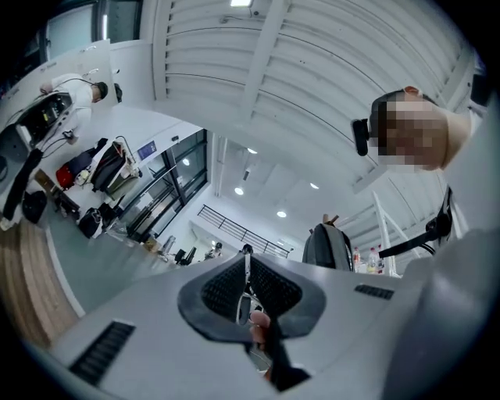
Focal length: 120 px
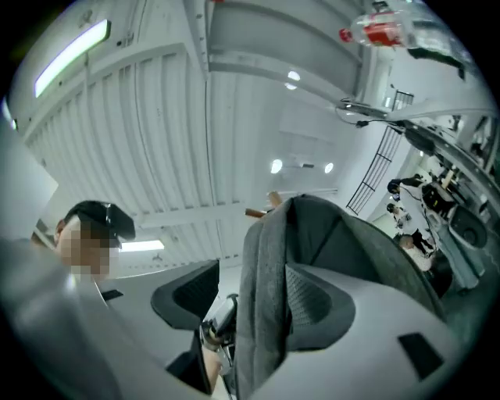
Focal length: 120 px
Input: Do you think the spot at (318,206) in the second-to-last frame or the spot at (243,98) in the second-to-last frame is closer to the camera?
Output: The spot at (243,98) in the second-to-last frame.
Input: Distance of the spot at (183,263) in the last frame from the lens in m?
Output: 2.68 m.
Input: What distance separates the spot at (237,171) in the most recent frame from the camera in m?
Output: 1.59 m.
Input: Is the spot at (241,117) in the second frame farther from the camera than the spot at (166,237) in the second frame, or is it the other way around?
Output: The spot at (166,237) in the second frame.
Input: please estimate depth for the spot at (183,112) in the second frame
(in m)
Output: 0.95 m.
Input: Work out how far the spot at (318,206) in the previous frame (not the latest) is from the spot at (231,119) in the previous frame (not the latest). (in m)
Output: 5.18 m.
